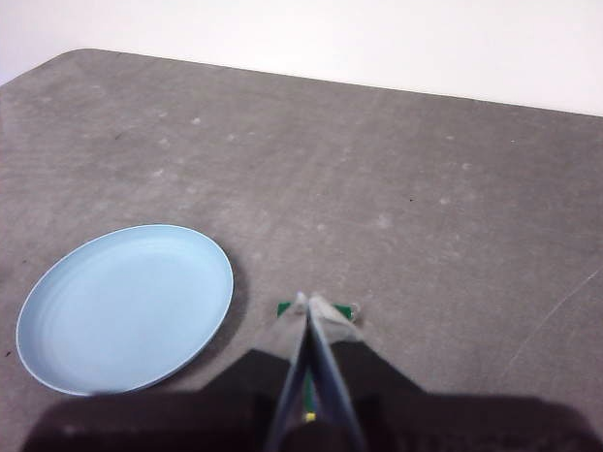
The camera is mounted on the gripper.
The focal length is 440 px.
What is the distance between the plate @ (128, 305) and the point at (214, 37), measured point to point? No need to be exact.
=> 0.60 meters
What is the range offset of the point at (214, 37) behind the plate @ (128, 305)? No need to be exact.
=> 0.40 meters
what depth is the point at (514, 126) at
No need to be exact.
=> 0.67 meters
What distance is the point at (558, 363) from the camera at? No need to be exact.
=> 0.38 meters
